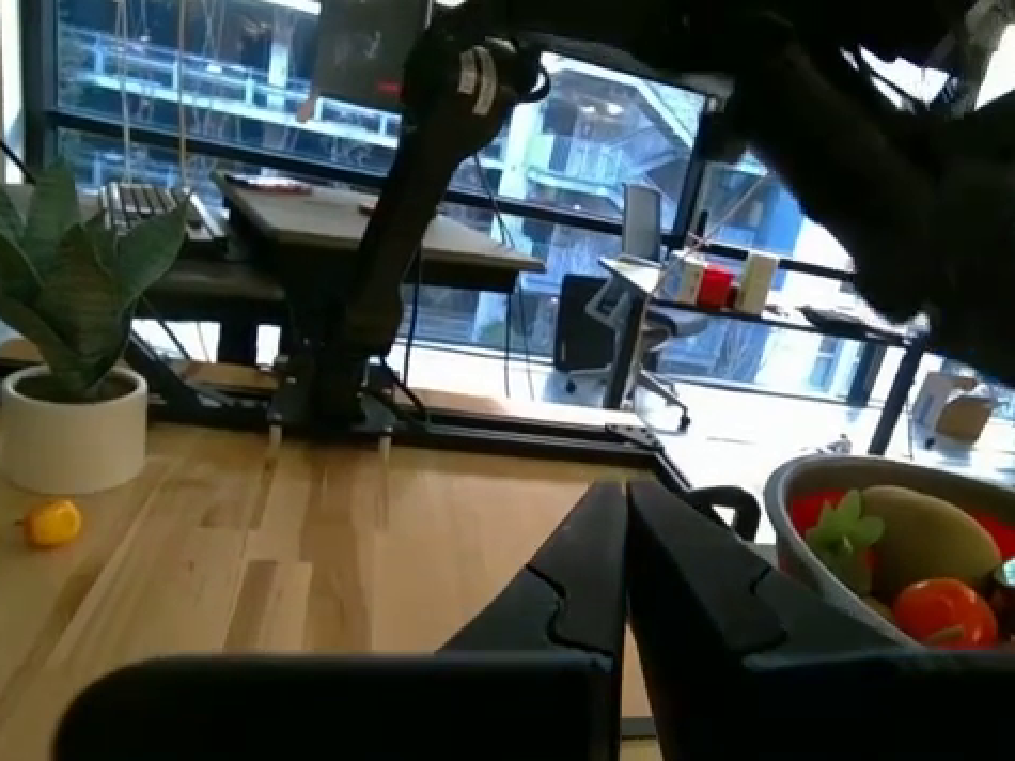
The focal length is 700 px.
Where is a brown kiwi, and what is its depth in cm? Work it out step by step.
Pixel: (934, 544)
Endpoints: (876, 543), (985, 531)
Size in the image = √((985 - 876)² + (543 - 531)²) = 110 px
Actual size ≈ 4.1 cm
Depth = focal length × actual size / size in the image = 700 × 4.1 / 110 = 26.1 cm
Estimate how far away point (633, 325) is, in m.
2.94
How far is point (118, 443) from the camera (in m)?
0.55
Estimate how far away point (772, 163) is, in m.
0.31
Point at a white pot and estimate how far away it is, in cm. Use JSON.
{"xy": [71, 441], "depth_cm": 51.9}
